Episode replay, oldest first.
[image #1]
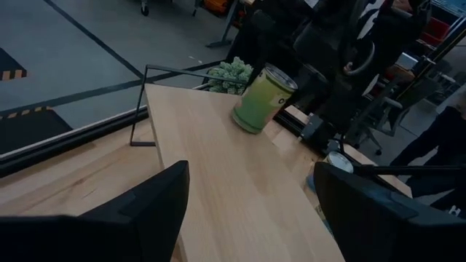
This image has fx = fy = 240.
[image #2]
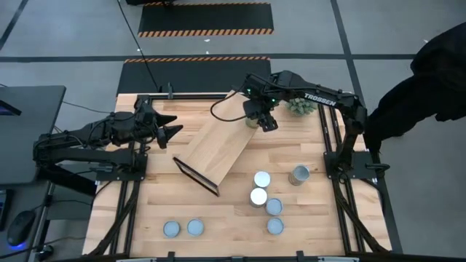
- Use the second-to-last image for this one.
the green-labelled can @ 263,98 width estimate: 2.5in.
